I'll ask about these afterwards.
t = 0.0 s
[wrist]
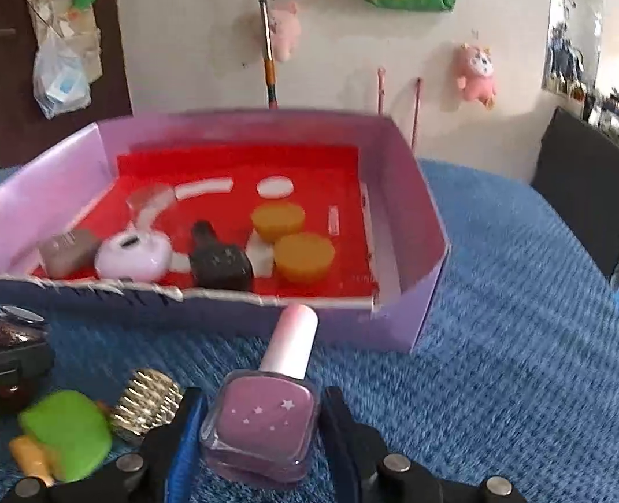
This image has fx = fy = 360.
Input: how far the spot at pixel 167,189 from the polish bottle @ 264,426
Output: 27.3 centimeters
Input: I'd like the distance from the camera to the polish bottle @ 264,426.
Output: 9.7 centimeters
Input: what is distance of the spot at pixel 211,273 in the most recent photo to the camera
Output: 19.5 centimeters
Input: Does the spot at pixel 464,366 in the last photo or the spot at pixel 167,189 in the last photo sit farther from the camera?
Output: the spot at pixel 167,189 in the last photo
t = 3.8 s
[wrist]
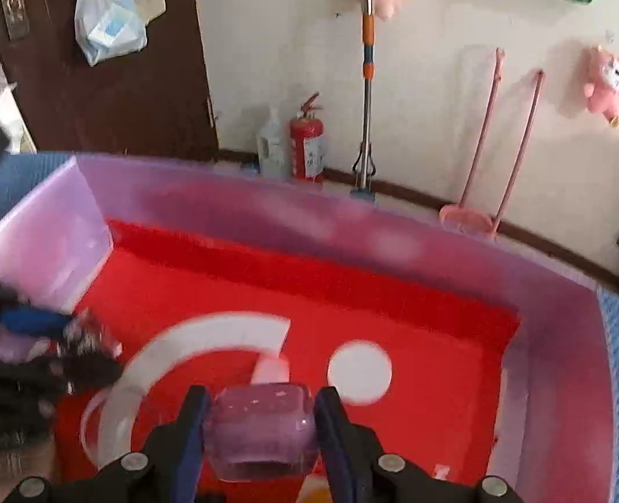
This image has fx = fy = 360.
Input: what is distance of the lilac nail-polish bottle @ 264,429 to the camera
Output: 9.1 centimeters
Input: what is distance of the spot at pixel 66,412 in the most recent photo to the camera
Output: 14.3 centimeters
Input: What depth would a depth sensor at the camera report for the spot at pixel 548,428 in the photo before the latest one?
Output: 14.0 centimeters
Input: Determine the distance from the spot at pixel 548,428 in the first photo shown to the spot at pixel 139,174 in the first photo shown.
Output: 41.4 centimeters
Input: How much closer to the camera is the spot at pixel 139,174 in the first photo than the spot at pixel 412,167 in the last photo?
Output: 94.6 centimeters
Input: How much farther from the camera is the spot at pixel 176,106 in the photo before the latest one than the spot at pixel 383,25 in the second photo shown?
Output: 42.0 centimeters
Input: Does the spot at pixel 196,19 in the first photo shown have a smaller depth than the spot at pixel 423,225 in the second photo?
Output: nope
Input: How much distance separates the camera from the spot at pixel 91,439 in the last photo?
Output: 13.6 centimeters
